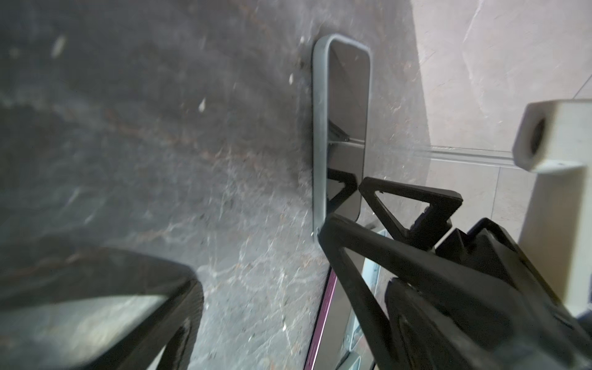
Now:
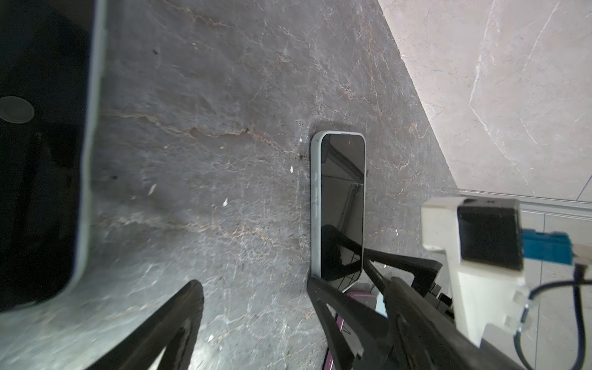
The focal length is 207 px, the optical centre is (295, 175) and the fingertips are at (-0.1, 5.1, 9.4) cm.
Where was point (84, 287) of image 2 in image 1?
out of view
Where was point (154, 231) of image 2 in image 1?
[74, 129]
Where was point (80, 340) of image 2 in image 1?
out of view
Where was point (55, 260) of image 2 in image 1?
out of view
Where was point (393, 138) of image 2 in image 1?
[391, 73]
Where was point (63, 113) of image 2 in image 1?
out of view
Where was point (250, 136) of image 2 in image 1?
[236, 5]
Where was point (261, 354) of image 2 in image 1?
[257, 307]
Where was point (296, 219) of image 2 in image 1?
[295, 149]
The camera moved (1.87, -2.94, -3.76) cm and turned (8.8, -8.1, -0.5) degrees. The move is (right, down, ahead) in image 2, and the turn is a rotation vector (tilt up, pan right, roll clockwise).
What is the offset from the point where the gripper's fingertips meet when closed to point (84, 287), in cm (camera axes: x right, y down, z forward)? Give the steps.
In image 1: out of view, so can't triangulate
Depth by eye ≈ 9.0 cm
Right of the camera ≈ -9.2 cm
Down from the camera ≈ 4.5 cm
Offset = (right, down, depth) - fingertips = (-9.2, 4.5, 9.0) - (-0.1, 5.1, 9.4) = (-9.1, -0.6, -0.4) cm
If I closed now, would that point be between the fingertips? no
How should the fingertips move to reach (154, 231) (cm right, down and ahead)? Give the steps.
In image 1: (74, 129)
Lens distortion: small, but non-square pixels can throw off triangulation
Depth by eye ≈ 10.6 cm
Right of the camera ≈ -7.2 cm
Down from the camera ≈ 2.7 cm
Offset = (right, down, depth) - fingertips = (-7.2, 2.7, 10.6) - (-0.1, 5.1, 9.4) = (-7.1, -2.4, 1.2) cm
If I closed now, would that point be between the fingertips? no
